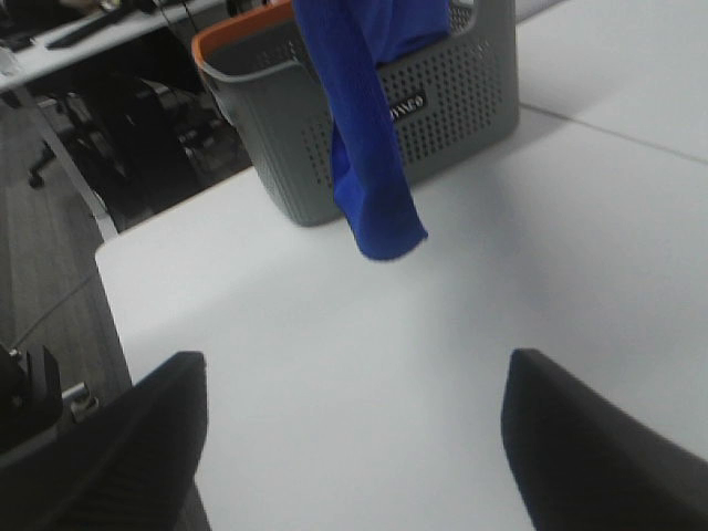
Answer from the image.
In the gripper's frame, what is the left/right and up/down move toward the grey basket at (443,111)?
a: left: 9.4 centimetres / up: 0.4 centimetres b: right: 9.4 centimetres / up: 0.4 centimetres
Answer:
b
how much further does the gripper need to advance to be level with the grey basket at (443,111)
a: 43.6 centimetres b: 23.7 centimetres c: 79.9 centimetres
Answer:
a
